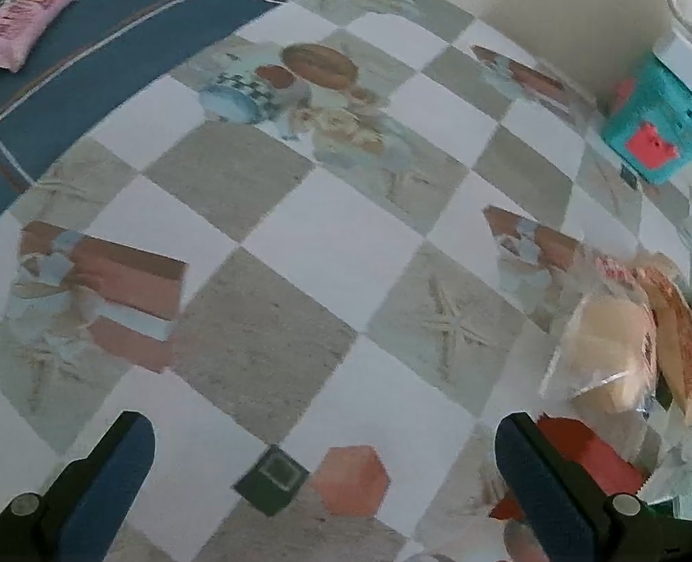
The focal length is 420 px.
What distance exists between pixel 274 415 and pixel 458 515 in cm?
9.0

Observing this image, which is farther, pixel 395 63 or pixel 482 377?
pixel 395 63

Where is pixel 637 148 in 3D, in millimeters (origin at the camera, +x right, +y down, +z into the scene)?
(243, -112, 274)

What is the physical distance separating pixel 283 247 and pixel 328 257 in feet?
0.07

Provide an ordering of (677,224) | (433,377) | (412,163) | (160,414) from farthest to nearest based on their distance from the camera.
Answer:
(677,224) > (412,163) > (433,377) > (160,414)

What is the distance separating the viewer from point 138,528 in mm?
126

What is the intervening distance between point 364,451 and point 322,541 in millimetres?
41

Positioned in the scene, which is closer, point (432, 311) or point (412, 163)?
point (432, 311)

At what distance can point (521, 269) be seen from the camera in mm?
214

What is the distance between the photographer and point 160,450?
14.1 centimetres

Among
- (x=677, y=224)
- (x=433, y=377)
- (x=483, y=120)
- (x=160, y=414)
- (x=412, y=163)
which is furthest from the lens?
(x=677, y=224)

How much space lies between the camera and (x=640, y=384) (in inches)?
6.04

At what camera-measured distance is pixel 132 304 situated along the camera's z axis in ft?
0.53

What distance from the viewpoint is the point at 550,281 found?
0.21 metres

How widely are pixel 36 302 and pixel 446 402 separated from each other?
0.19 meters

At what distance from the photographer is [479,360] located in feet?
0.61

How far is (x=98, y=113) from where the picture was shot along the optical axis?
19.7cm

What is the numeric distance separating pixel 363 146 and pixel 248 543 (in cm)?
20.1

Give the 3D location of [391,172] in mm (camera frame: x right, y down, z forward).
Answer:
(25, -58, 220)

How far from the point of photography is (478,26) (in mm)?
317

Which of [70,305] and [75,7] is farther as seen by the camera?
[75,7]

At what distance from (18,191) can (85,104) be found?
0.223 feet

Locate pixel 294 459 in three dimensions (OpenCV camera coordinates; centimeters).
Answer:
(-1.9, 6.9, 15.2)
